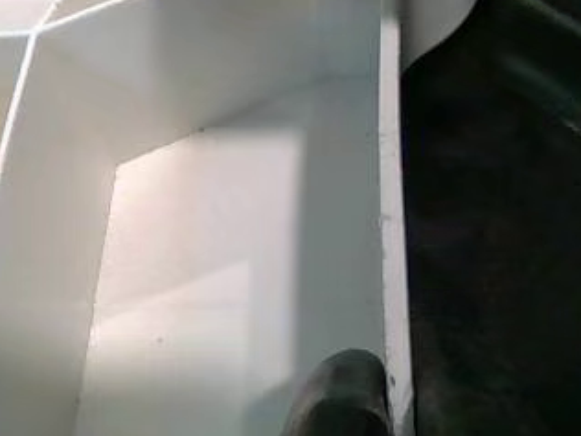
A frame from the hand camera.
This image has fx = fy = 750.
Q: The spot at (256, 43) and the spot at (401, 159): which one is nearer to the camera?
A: spot at (401, 159)
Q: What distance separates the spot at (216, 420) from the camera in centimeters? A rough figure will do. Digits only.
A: 12
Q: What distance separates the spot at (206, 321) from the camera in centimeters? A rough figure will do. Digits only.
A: 14
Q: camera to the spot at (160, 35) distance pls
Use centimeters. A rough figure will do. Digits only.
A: 14
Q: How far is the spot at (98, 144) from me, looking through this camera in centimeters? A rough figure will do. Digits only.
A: 16
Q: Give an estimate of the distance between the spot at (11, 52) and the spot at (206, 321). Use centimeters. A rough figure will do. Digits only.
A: 6
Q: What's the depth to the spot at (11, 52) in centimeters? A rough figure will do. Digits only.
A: 15
